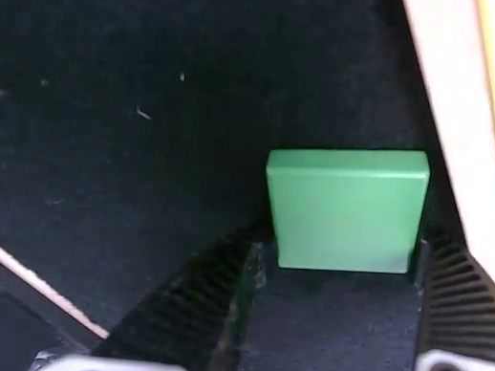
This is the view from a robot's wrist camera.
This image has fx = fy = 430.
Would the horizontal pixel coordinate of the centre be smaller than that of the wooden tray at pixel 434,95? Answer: yes
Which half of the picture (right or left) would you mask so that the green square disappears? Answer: right
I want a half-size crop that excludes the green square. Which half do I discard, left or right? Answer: right
